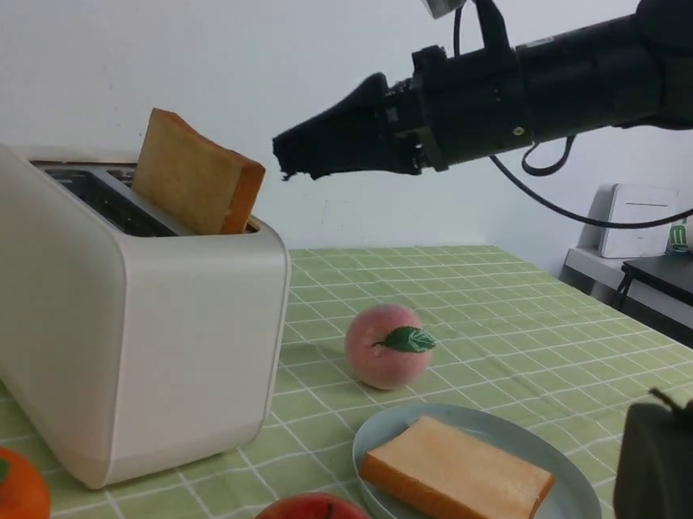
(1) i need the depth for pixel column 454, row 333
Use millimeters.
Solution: Roughly 811 mm
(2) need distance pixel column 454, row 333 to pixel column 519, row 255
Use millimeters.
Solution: Roughly 531 mm
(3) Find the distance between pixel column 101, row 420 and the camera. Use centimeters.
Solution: Roughly 42.0 cm
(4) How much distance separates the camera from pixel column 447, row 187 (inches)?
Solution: Roughly 43.3 in
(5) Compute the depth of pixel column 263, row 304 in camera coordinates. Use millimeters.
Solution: Roughly 460 mm
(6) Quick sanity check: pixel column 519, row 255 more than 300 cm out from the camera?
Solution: No
